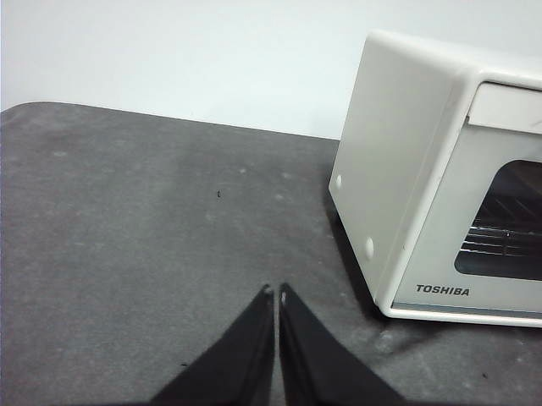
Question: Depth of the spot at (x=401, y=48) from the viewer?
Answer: 291 millimeters.

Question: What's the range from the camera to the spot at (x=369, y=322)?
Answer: 312 millimeters.

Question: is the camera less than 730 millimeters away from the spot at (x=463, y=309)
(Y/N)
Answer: Y.

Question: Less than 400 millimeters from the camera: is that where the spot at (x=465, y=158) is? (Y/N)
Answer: Y.

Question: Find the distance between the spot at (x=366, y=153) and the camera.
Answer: 344 millimeters.

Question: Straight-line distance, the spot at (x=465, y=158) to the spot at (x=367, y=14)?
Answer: 465 millimeters.

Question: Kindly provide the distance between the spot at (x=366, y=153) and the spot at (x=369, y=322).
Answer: 145 millimeters.

